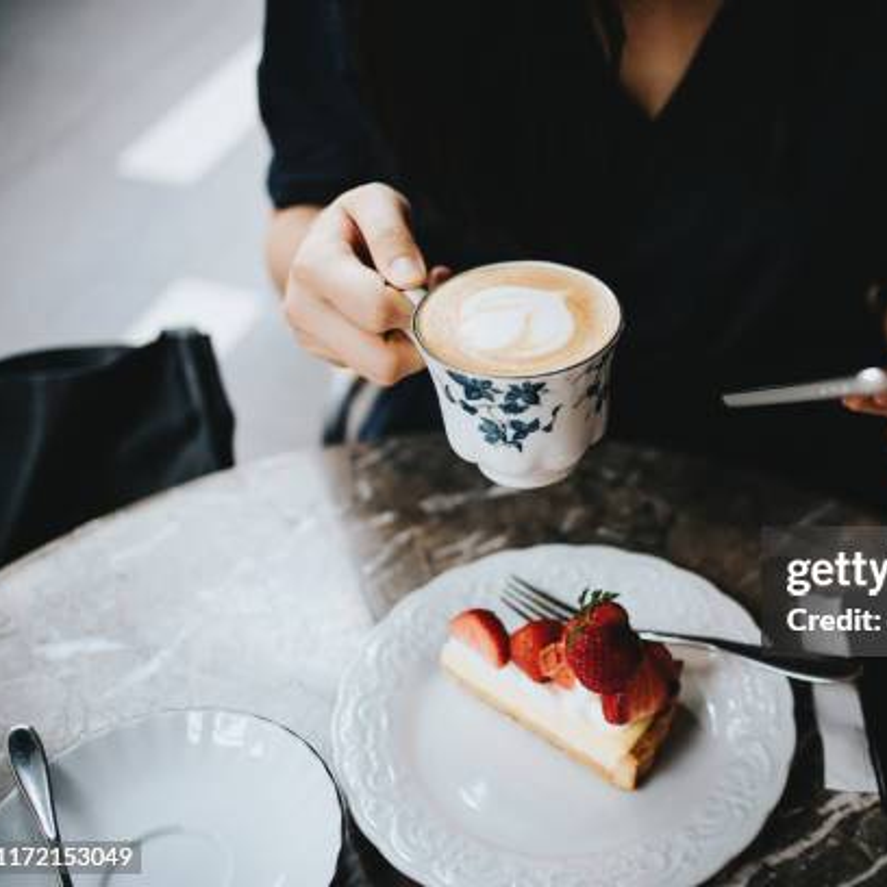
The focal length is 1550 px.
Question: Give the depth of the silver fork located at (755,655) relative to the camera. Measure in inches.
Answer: Approx. 28.2 in

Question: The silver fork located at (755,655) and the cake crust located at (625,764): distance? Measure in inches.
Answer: Approx. 3.3 in

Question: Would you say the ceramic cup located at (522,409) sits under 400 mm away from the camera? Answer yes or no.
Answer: No

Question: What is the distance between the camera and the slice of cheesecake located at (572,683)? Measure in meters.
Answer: Approx. 0.703 m

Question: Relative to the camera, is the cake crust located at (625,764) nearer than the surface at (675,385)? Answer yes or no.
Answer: Yes

